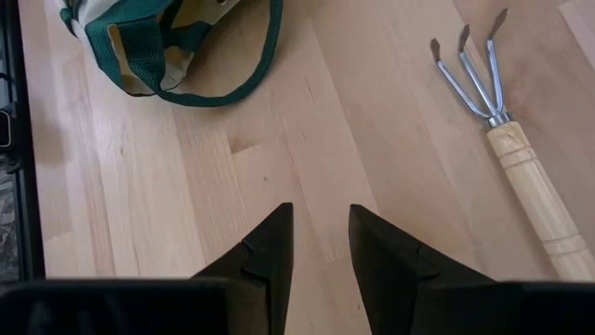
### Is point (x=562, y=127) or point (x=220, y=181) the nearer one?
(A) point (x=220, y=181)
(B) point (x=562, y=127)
B

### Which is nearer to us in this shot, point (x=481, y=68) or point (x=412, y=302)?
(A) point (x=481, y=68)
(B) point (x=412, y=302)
B

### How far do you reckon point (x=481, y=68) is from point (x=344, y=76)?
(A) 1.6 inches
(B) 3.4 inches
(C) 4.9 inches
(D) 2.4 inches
B

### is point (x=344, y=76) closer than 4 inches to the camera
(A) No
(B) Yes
A

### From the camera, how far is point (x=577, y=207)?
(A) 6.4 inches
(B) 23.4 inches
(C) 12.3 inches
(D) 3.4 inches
A

